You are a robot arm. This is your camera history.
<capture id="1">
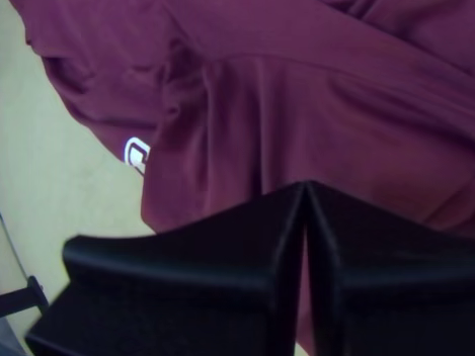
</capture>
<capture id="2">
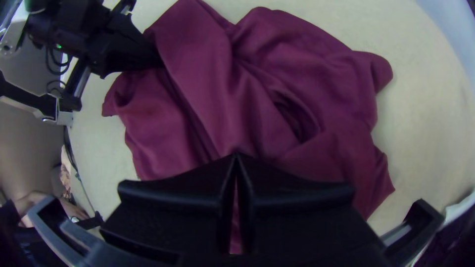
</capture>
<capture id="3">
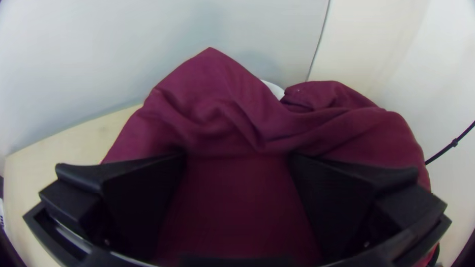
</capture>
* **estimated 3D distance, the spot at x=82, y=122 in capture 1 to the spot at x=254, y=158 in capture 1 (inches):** 5.7
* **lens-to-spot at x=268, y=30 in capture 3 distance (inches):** 13.9
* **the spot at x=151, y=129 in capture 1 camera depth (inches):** 7.2
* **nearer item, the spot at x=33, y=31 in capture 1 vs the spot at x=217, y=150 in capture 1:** spot at x=217, y=150 in capture 1
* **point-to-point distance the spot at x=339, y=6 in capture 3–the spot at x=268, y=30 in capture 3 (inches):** 8.9
